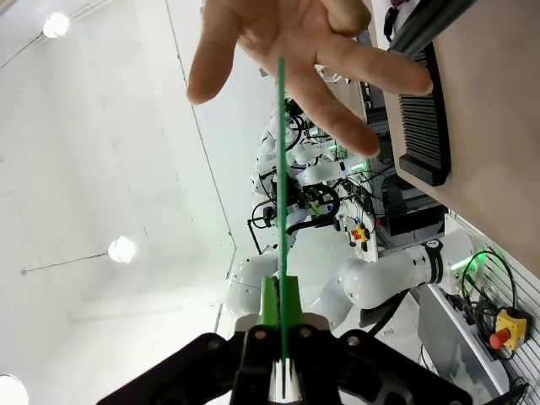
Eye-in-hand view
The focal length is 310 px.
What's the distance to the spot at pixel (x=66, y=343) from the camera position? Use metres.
Around 3.54 metres.
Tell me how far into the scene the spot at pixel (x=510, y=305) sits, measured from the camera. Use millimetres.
It's 554 millimetres away.
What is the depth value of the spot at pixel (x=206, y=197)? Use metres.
That's 5.46 metres.
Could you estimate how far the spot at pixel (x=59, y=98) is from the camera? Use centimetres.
Looks like 442 centimetres.
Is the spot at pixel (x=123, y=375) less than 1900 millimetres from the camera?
No.
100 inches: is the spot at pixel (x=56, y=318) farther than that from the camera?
Yes.
